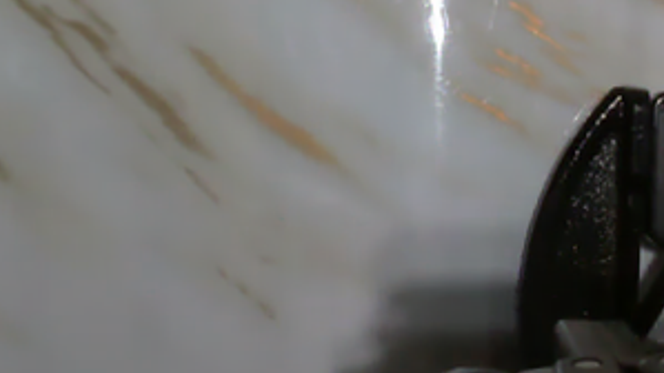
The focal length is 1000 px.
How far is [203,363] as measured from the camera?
1.283 ft

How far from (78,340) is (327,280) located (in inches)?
3.79

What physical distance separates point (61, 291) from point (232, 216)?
7.0 centimetres

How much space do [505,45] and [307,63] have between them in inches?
2.97

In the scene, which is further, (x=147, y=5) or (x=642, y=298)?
(x=147, y=5)

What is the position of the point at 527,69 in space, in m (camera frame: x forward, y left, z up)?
(0.373, -0.074, 0.044)

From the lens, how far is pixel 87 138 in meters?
0.39

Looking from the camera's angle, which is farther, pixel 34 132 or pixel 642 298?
pixel 34 132

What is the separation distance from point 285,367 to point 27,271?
0.340 feet

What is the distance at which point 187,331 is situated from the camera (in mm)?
391

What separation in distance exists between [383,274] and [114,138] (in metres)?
0.11

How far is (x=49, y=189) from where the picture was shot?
393 mm

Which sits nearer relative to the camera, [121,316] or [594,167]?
[594,167]

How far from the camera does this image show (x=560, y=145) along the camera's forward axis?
0.37m

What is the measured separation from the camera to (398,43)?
377 millimetres

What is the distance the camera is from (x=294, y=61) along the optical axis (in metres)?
0.38

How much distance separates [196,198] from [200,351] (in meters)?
0.06

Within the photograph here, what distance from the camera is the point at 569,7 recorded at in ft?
1.22

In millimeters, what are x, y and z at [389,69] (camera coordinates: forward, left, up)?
(378, -22, 44)

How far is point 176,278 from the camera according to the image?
1.281ft

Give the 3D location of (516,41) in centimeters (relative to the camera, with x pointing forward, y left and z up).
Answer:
(37.3, -7.0, 5.5)
